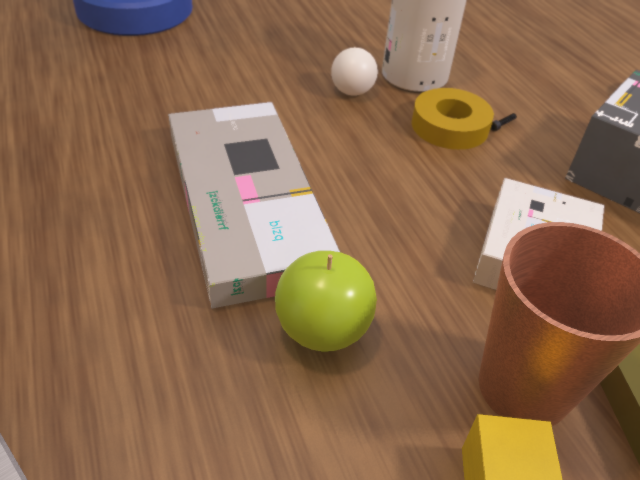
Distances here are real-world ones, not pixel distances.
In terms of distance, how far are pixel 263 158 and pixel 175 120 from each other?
0.283ft

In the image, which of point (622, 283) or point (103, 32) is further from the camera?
point (103, 32)

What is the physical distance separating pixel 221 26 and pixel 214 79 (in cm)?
11.1

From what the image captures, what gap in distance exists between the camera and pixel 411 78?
0.583 meters

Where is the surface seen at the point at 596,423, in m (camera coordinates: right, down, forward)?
(0.157, 0.104, 0.353)

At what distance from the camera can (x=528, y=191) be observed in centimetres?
45.3

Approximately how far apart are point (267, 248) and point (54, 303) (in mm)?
138

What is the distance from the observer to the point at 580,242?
32.7 centimetres

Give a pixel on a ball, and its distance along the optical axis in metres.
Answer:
[354,71], 0.556 metres

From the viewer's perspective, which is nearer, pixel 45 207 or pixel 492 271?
pixel 492 271

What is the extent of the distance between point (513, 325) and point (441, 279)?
0.127 meters

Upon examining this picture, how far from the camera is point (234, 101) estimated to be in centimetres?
56.8

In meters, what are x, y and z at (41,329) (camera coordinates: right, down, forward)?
(-0.169, 0.054, 0.376)

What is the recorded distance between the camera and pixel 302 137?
1.752 feet

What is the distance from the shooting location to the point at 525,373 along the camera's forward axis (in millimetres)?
311

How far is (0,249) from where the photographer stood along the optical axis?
42.1 cm

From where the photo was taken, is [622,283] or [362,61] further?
[362,61]

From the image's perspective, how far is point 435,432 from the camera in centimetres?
34.3
